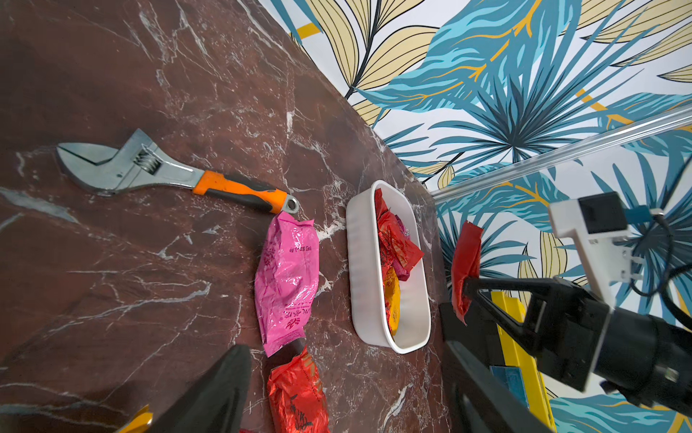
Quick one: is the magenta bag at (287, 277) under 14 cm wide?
Yes

